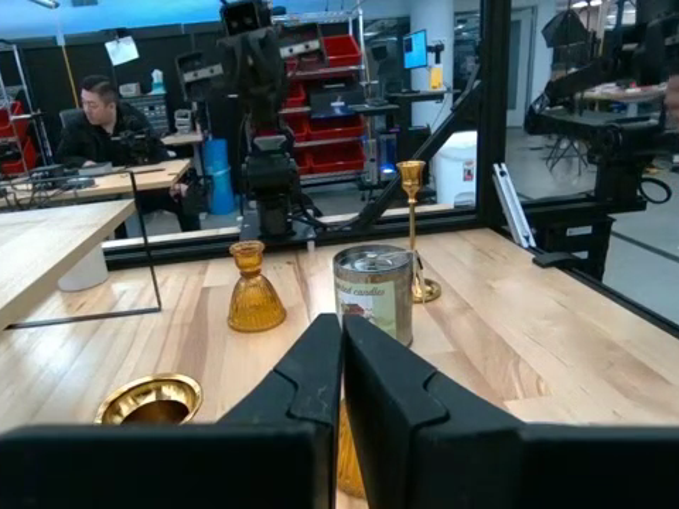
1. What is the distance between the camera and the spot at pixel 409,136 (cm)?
423 centimeters
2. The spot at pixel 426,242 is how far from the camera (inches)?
30 inches
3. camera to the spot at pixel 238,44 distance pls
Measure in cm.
49 centimeters
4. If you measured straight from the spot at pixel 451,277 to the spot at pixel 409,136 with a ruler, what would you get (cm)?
381 centimeters
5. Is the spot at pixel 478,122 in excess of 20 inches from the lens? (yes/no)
yes
